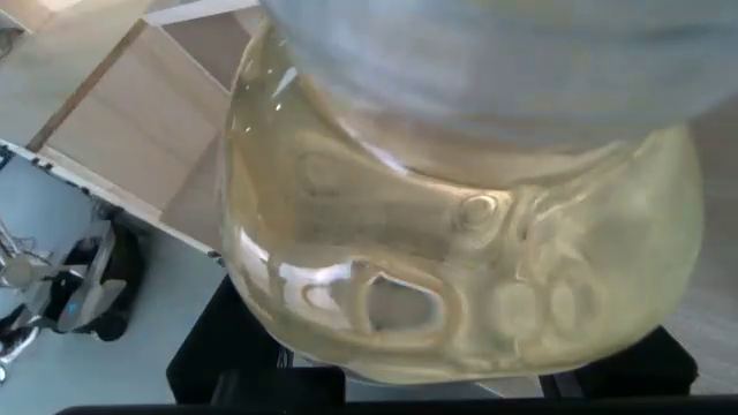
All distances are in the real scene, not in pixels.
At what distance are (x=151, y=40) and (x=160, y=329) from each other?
135.1 centimetres

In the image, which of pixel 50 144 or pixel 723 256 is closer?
pixel 723 256

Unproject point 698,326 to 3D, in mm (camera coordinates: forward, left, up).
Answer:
(324, -288, -106)

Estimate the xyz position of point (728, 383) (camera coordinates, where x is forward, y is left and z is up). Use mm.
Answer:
(300, -290, -144)

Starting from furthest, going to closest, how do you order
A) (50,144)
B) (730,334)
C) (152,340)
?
(152,340) → (50,144) → (730,334)

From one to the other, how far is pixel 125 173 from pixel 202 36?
0.333m

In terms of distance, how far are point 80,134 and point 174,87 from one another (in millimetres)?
201

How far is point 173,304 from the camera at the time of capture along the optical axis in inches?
66.30

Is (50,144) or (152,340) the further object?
(152,340)

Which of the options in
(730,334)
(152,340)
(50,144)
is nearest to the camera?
(730,334)

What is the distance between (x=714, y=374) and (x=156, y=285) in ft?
6.640

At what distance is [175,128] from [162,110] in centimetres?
4.6

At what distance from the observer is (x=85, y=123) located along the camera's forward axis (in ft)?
2.279

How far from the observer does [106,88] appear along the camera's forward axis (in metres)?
0.704

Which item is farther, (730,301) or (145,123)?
(145,123)

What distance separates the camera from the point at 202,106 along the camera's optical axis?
0.848m

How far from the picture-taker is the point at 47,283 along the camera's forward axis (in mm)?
1849

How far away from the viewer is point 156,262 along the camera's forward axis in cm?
191.0

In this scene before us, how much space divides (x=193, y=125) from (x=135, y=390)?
1.307m

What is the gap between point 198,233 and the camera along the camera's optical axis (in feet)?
2.440

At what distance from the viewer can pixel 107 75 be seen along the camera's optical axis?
700mm

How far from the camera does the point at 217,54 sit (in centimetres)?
83.3

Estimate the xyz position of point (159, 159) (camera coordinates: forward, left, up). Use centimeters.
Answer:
(80.8, 45.2, 9.9)
